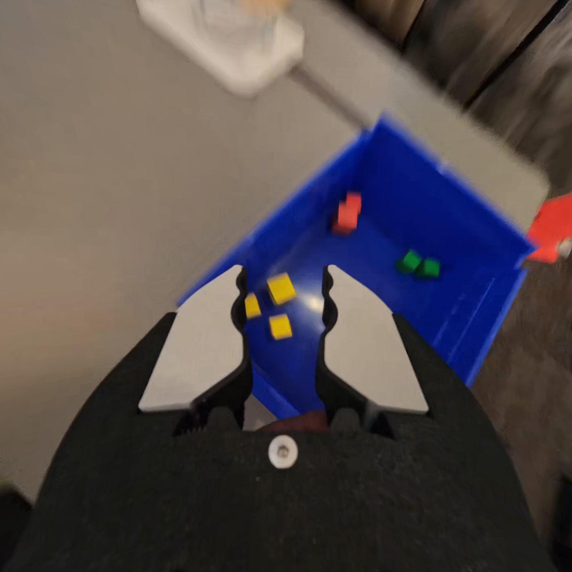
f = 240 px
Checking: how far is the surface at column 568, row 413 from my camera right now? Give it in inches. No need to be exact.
44 in.

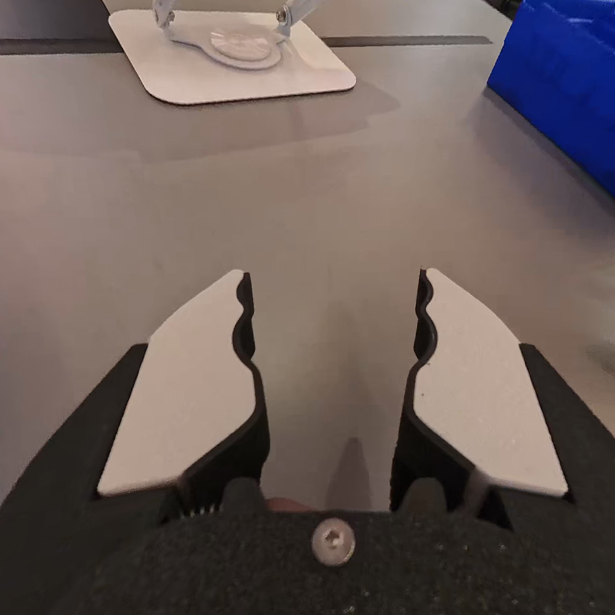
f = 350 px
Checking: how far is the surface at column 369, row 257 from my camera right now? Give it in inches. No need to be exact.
10 in.

